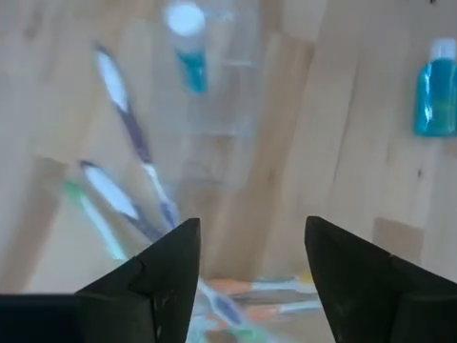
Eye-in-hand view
If the gripper were to line up with the small blue-teal toothpaste tube seen at (185, 17), would it shift left or right?
(A) left (B) right
(A)
Can you see if the toothbrush seen at (109, 71) is left of the fingertips?
(A) No (B) Yes
(B)
the white cap seen at (446, 44) or the bottle seen at (439, 81) closer to fingers
(A) the white cap (B) the bottle
(B)
distance from camera to the small blue-teal toothpaste tube seen at (185, 17)?
(A) 0.187 m (B) 0.092 m
(A)
If I want the jaws centered on the toothbrush seen at (109, 71) vertically in the wrist view, how far up or down do I go?
(A) 0.048 m down (B) 0.048 m up
(B)
wrist view, fingers at the small blue-teal toothpaste tube seen at (185, 17), up or down?
(A) up (B) down
(A)
